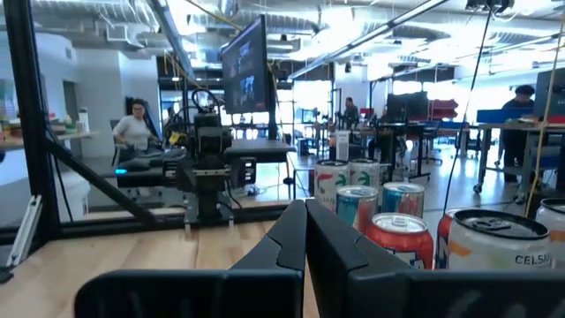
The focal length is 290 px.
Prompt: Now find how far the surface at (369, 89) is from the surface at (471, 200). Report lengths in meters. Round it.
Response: 2.65 meters or so.

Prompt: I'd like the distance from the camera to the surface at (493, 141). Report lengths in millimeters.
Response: I'd say 4173 millimeters.

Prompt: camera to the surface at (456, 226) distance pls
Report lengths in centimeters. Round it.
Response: It's about 21 centimeters away.

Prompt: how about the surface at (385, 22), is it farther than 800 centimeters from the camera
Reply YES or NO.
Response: NO

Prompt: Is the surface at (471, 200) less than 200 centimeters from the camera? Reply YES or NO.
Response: NO

